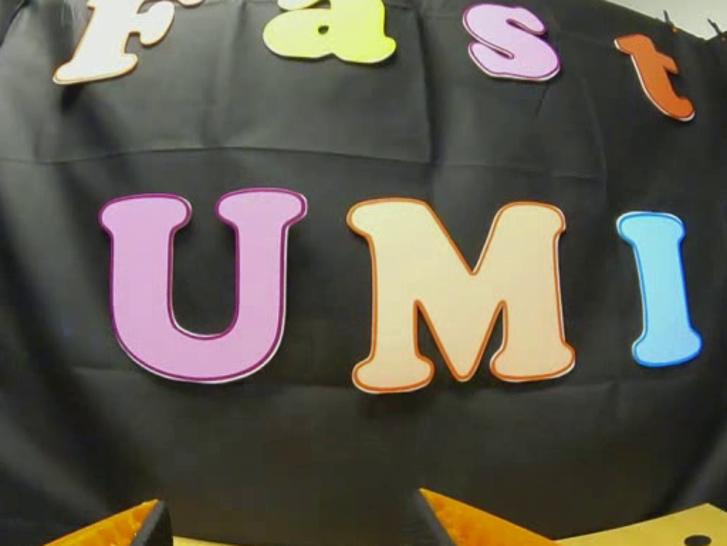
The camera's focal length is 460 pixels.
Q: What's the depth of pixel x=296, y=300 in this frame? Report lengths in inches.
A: 24.0 in
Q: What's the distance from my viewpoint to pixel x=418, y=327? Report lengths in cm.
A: 62.6 cm
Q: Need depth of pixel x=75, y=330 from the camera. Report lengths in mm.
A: 565 mm
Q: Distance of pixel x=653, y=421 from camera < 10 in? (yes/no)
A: no
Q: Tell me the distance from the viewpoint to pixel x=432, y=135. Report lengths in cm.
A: 69.6 cm
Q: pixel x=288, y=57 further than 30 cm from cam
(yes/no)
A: yes
